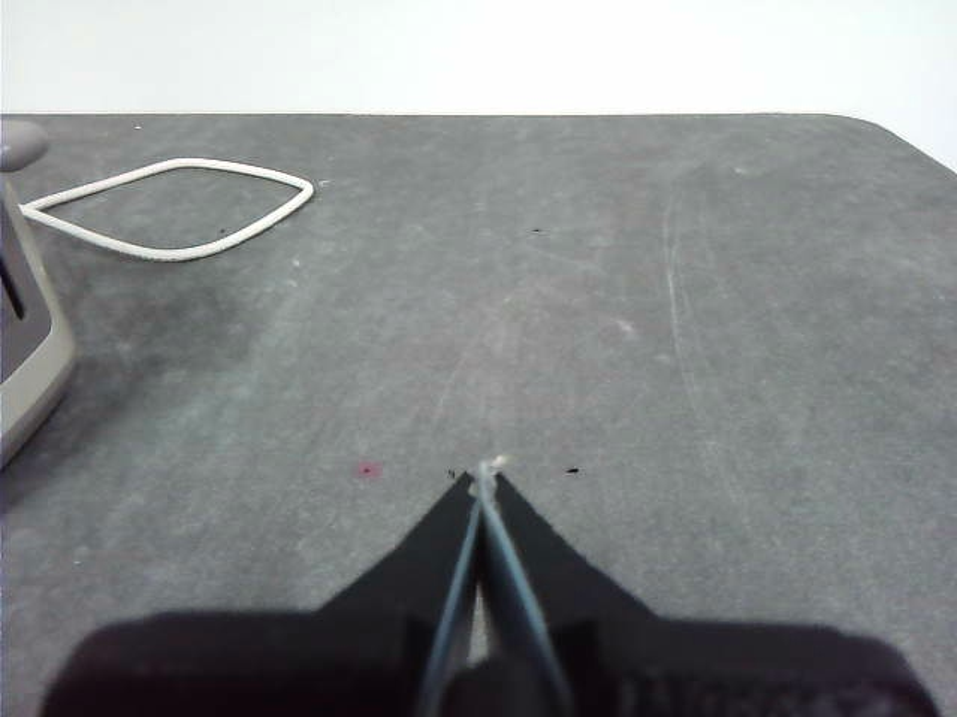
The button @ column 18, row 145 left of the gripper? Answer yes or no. Yes
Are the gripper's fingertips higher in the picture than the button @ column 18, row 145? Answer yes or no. No.
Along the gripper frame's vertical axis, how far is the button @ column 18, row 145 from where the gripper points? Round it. The up/down offset of the button @ column 18, row 145 from the tool axis, in the gripper's own frame, is 6 cm up.
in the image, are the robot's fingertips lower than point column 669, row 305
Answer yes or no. Yes.
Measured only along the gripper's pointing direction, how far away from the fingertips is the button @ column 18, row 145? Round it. The forward distance from the fingertips along the gripper's pointing direction to the button @ column 18, row 145 is 13 cm.
